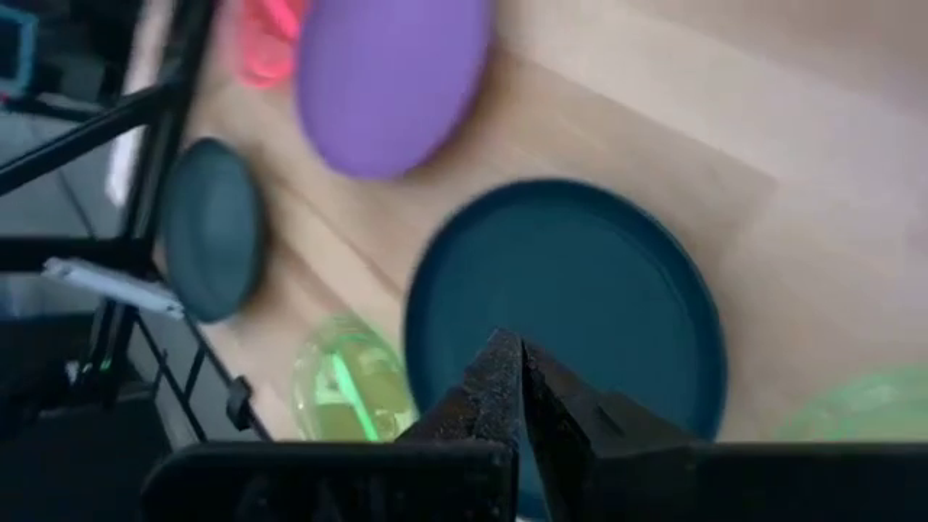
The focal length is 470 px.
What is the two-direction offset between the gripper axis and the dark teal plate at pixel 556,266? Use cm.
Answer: Right: 4 cm / down: 4 cm.
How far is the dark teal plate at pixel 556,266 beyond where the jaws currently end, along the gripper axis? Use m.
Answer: 0.17 m.
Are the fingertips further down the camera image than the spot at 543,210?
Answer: Yes.
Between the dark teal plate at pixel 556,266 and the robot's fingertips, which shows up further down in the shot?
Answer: The robot's fingertips.
